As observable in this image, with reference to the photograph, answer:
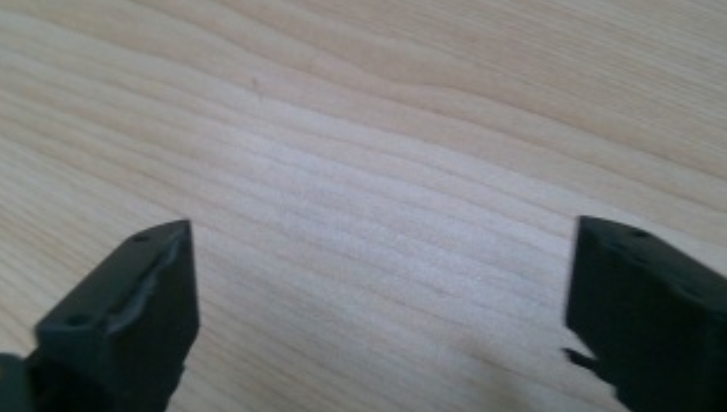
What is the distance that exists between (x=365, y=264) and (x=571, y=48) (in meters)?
0.10

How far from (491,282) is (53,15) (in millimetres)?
162

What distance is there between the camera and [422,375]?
0.12m

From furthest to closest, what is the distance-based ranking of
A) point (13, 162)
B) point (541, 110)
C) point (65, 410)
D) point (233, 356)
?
point (541, 110)
point (13, 162)
point (233, 356)
point (65, 410)

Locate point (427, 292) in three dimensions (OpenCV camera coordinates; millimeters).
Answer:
(16, 21, 127)

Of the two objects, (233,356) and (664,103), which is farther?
(664,103)

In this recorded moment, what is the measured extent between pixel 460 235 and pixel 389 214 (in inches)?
0.76

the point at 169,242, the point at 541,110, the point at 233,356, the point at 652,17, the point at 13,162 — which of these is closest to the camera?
the point at 169,242

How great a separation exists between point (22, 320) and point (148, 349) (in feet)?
0.23

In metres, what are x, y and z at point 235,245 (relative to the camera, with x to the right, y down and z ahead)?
(-0.033, 0.010, 0.130)

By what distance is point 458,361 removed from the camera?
0.391 ft

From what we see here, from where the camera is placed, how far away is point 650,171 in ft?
0.49

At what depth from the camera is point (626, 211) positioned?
143mm

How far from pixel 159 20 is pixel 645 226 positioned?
16.0 cm

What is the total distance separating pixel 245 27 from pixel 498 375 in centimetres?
12.9

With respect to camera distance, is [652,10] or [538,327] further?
[652,10]

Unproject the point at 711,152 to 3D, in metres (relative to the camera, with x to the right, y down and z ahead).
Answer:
(0.101, -0.016, 0.155)

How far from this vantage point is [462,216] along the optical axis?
138 mm

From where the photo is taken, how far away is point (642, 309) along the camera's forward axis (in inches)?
3.02

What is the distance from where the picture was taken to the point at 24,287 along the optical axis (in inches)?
4.72

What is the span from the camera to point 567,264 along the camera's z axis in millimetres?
134

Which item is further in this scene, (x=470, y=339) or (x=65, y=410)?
(x=470, y=339)

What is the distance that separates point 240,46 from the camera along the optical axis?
0.16m
